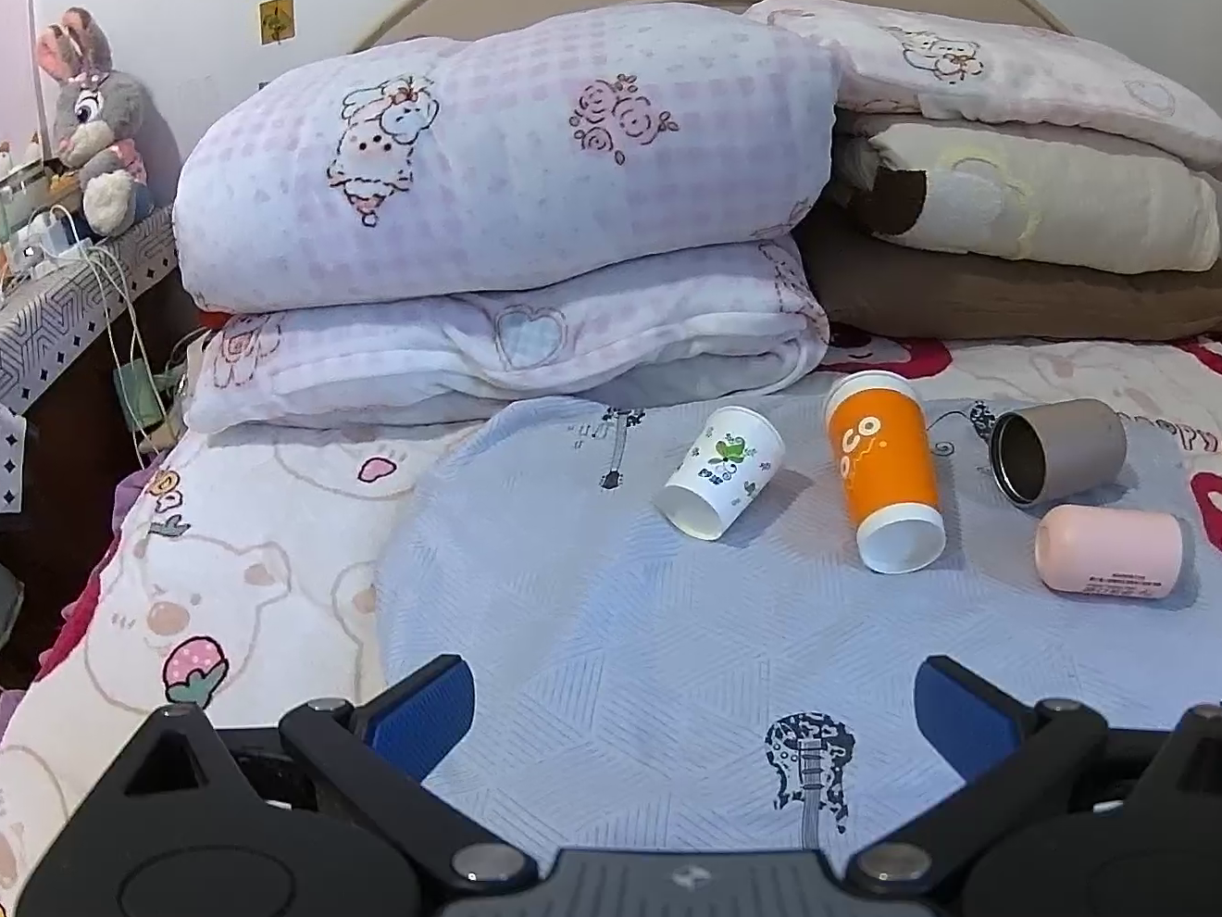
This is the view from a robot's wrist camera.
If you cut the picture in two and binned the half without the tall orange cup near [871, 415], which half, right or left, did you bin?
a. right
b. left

b

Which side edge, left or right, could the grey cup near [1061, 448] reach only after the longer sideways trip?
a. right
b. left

b

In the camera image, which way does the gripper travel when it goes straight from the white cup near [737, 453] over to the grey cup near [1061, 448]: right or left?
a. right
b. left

a

